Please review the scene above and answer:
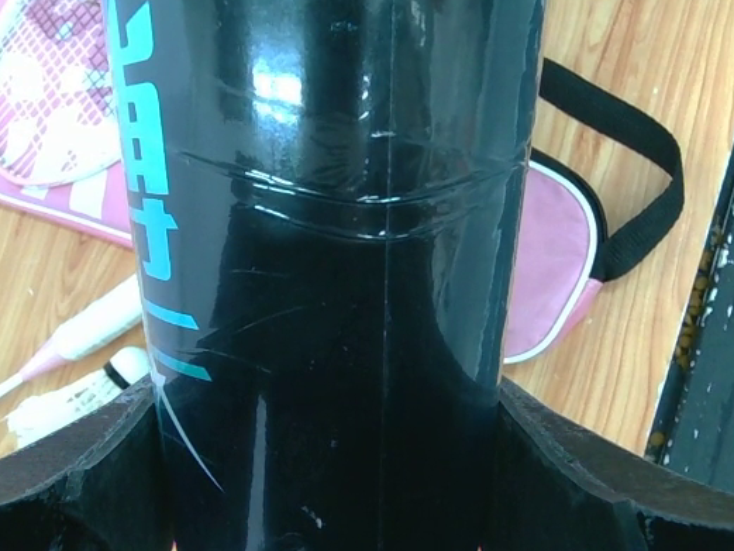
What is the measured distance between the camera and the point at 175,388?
9.6 cm

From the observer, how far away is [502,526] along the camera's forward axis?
0.360 ft

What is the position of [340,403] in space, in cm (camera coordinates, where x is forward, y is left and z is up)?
(8.8, 0.4, -1.9)

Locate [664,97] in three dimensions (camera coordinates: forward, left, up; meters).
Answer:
(0.307, -0.145, 0.087)

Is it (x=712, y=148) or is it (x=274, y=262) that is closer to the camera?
(x=274, y=262)

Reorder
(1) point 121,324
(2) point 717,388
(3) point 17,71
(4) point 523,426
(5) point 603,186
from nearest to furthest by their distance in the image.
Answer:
(4) point 523,426, (2) point 717,388, (5) point 603,186, (1) point 121,324, (3) point 17,71

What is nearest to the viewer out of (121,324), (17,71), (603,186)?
(603,186)

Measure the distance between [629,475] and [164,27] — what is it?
8.3 centimetres

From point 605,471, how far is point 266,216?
57 mm

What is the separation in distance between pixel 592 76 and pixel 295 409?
291 millimetres

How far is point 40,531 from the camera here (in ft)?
0.20

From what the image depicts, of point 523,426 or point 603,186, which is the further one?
point 603,186

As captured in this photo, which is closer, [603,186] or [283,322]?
[283,322]

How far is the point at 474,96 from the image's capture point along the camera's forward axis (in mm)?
79

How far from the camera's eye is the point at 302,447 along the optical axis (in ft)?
0.29

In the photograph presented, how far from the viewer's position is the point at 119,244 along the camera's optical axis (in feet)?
1.33

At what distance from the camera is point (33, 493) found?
64 mm

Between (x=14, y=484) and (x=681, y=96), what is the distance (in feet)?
1.07

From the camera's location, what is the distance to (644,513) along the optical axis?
63mm

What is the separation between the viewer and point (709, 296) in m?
0.28

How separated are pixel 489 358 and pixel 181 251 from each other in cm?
5.1

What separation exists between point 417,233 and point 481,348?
0.083 feet

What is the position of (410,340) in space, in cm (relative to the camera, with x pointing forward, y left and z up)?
(8.7, -0.6, -0.9)
